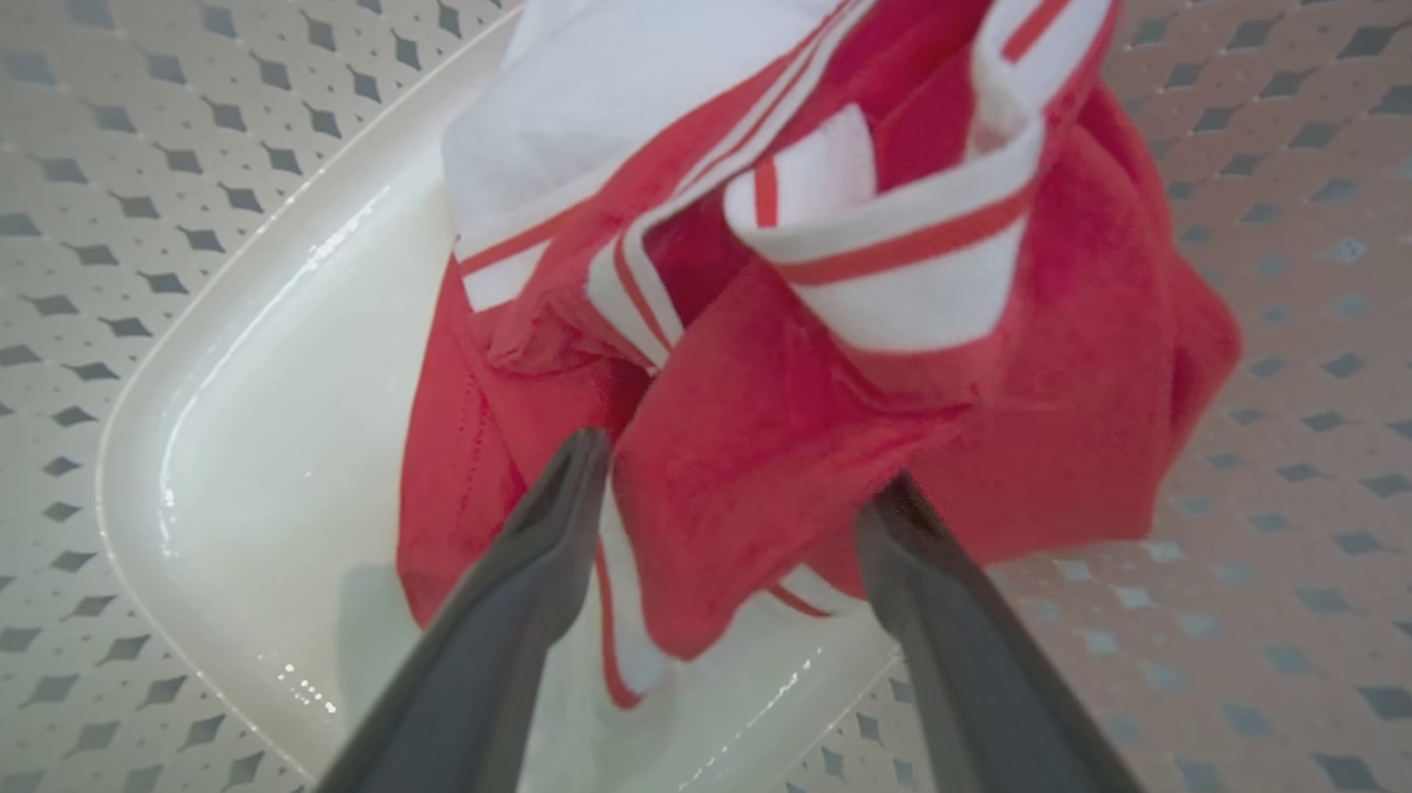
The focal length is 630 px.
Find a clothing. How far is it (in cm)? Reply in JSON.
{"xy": [877, 266], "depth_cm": 7.3}
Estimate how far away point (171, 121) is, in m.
0.111
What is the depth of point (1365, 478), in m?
0.107
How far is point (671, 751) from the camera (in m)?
0.160
